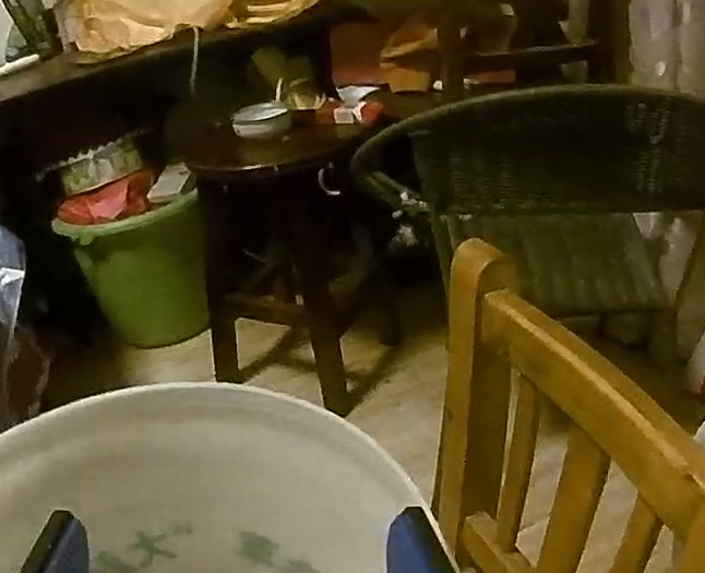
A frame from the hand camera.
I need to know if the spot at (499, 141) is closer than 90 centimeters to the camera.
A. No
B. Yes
B
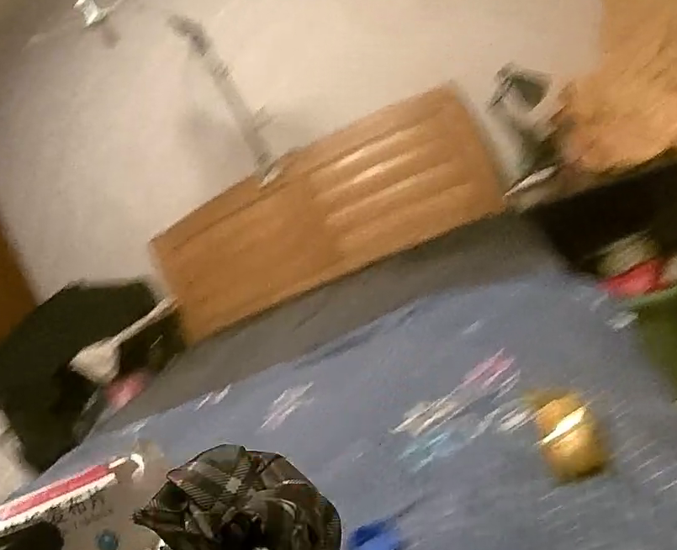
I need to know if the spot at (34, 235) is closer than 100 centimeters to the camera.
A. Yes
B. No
B
